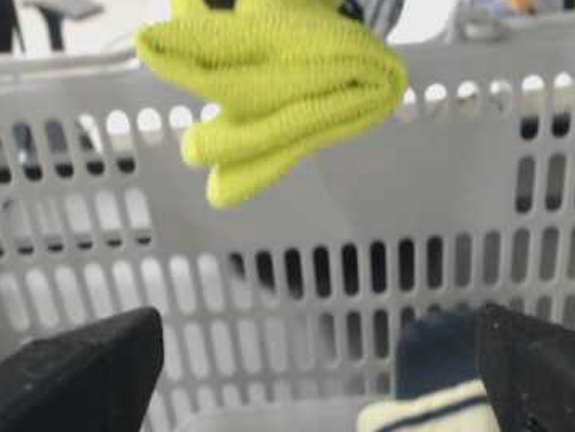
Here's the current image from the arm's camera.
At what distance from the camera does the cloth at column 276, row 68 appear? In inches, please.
approx. 13.3 inches
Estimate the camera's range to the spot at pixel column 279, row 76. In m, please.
approx. 0.339 metres
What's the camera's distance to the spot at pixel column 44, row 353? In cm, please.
approx. 12.3 centimetres
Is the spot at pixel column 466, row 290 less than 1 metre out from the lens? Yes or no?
yes
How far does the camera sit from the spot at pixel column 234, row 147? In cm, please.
approx. 34.7 centimetres
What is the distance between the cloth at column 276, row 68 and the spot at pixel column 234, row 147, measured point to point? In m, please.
approx. 0.030 metres
